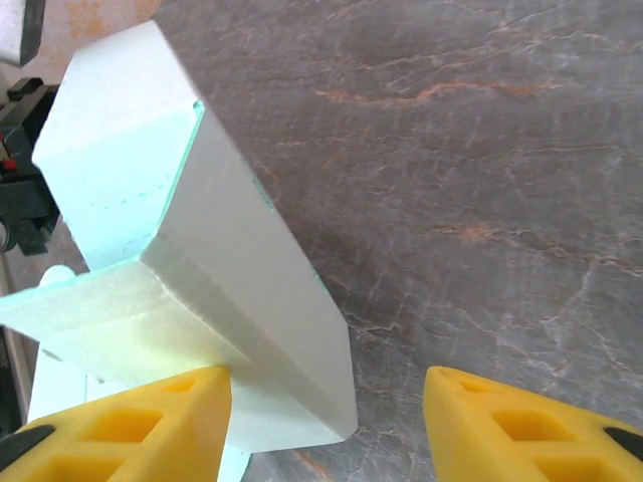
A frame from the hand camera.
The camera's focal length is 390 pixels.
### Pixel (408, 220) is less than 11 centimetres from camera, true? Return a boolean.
false

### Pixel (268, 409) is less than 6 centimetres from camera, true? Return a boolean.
false

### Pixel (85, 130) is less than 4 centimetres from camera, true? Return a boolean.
false

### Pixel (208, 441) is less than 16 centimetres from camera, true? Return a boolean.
true

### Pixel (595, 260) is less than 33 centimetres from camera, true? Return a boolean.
true

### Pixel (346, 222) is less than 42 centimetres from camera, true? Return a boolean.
true

